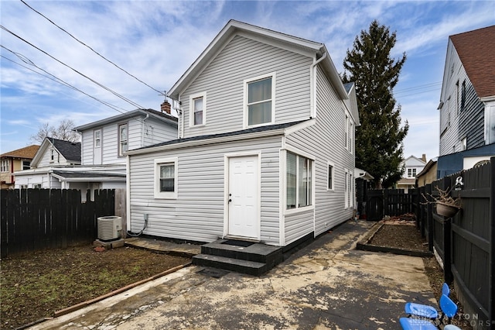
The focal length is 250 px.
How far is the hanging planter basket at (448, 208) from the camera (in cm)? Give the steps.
Edge pixels: (435, 205), (458, 210)
Physical size ≈ 33.1 cm
Apparent size = sqrt((458 - 435)^2 + (210 - 205)^2) = 24 px
Distance = focal length * physical size / apparent size = 250 * 33.1 / 24 = 344.8 cm
